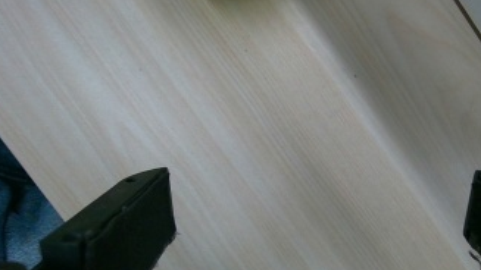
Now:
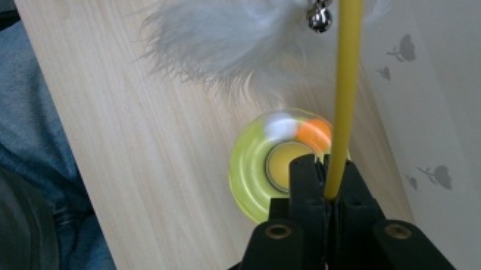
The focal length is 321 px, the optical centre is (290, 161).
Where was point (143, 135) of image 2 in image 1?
[32, 8]
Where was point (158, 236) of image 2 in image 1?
[98, 148]
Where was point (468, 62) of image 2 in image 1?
out of view
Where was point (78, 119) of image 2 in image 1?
out of view
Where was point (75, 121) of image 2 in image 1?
out of view
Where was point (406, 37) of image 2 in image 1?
out of view
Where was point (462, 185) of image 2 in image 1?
out of view
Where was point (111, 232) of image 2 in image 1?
[31, 160]
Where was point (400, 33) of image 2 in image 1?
out of view
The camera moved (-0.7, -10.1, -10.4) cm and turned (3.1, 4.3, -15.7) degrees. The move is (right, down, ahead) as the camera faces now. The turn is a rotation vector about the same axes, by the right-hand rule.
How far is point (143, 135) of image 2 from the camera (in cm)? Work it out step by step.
In image 1: (32, 8)
Lens distortion: small
Corrected for the turn = (32, 8) rotated by (-3.1, -4.3, 15.7) degrees = (51, -48)
Shift in y = -48 - 135 = -183 px
Pixels from centre = -48 - 161 = -209 px
Depth = (focal length * move down - pixels from centre * move ahead) / shift = (321 * (-10.1) - (-209) * (-10.4)) / (-183) = (-3242.1 - 2173.6) / (-183) = -5415.7 / (-183) = 29.6 cm
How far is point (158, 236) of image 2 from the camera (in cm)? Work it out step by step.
In image 1: (98, 148)
Lens distortion: small
Corrected for the turn = (98, 148) rotated by (-3.1, -4.3, 15.7) degrees = (74, 108)
Shift in y = 108 - 236 = -128 px
Pixels from centre = 108 - 161 = -53 px
Depth = (focal length * move down - pixels from centre * move ahead) / shift = (321 * (-10.1) - (-53) * (-10.4)) / (-128) = (-3242.1 - 551.2) / (-128) = -3793.3 / (-128) = 29.6 cm
